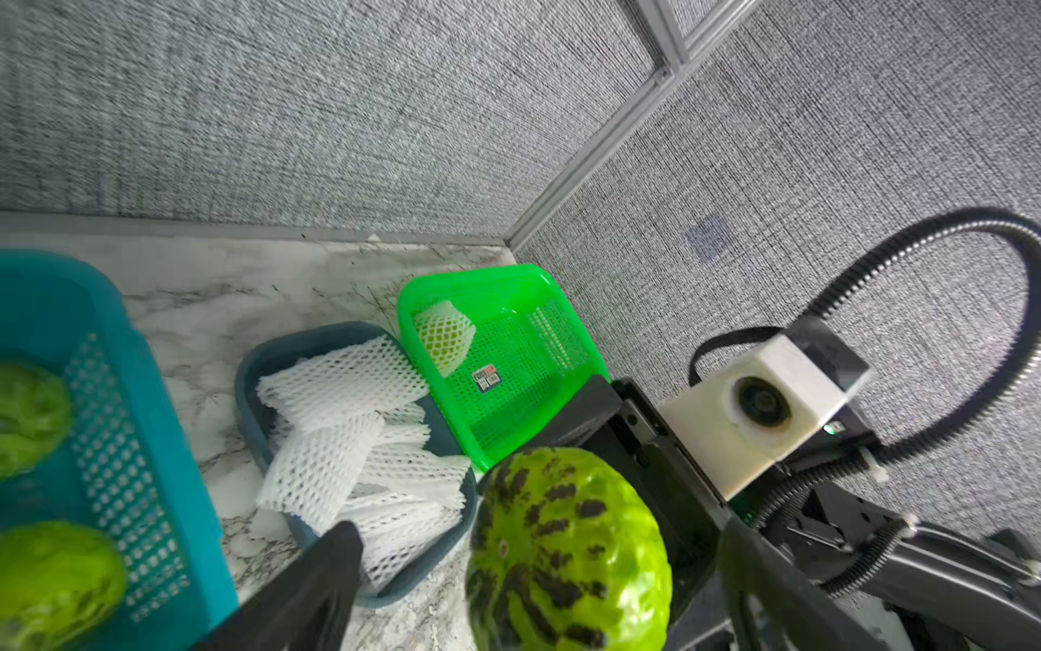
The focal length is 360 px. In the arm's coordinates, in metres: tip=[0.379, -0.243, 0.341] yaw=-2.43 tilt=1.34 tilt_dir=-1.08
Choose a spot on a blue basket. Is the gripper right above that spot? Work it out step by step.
Blue basket: at (121, 482)
Spot straight below the gripper: (502, 549)
Error right in the image ≈ -0.110 m
Error up in the image ≈ 0.068 m
Image right, in the arm's axes = (cos(yaw), sin(yaw)) = (cos(-2.43), sin(-2.43)) = (-0.757, -0.653)
Image up, in the arm's axes = (-sin(yaw), cos(yaw)) = (0.653, -0.757)
Move = error right · image right + error up · image up = -0.110 · (-0.757, -0.653) + 0.068 · (0.653, -0.757) = (0.128, 0.020) m
Target = tip + move = (0.379, -0.243) + (0.128, 0.020) = (0.507, -0.223) m
Distance to move = √(0.128² + 0.020²) = 0.130 m
Lined up (within 0.02 m)? 0.130 ≥ 0.02, so no
